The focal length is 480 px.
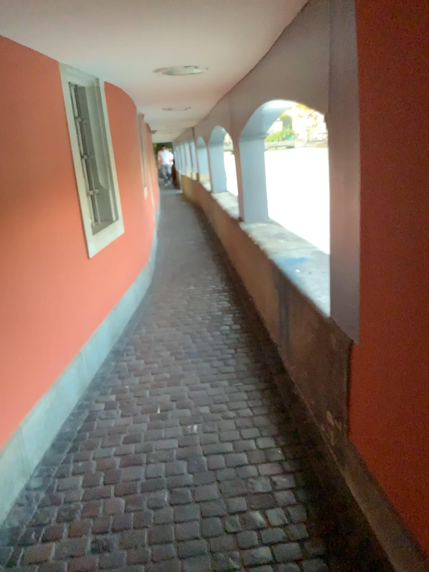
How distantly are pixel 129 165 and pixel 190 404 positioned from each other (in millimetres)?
2630

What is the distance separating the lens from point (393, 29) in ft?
4.19

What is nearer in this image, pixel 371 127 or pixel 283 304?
pixel 371 127

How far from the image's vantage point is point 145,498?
2033mm

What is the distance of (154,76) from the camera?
12.0 ft

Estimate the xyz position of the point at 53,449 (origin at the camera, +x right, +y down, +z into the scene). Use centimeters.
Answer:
(-81, 86, 244)

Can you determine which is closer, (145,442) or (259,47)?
(145,442)

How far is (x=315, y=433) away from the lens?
2334 mm

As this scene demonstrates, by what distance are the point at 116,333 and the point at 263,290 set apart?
4.03 ft

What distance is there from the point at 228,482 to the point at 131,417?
78cm

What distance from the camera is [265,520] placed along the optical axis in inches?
72.9

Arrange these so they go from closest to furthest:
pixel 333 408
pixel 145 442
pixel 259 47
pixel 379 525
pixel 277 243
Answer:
pixel 379 525 < pixel 333 408 < pixel 145 442 < pixel 259 47 < pixel 277 243

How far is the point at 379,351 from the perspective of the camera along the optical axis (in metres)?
1.59

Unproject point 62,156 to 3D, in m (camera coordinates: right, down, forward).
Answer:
(-0.91, -0.74, 2.89)

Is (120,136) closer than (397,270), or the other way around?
(397,270)

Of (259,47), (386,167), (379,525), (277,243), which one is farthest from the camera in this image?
(277,243)

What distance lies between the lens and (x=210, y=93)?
15.4 ft

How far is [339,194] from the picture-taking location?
6.07 feet

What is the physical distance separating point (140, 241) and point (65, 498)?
3.17 metres

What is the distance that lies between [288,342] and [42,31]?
2.07 metres

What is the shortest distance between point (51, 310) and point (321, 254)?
71.3 inches

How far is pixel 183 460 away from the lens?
2.25m

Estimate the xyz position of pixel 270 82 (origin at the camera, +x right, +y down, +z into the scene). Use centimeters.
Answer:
(36, -124, 301)
